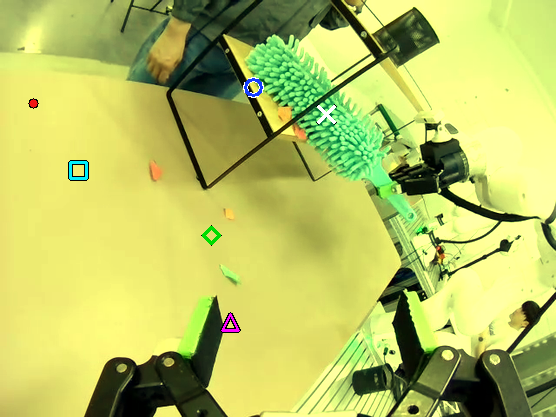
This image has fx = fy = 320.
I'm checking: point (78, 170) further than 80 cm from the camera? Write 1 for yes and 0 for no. 0
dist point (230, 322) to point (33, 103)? 41.3 cm
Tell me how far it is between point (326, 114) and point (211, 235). 25.9 cm
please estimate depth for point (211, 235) 47.4 cm
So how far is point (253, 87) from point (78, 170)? 26.9 cm
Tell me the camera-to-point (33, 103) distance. 31.0 cm
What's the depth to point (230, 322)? 42.3 cm
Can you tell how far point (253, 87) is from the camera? 43.6 cm
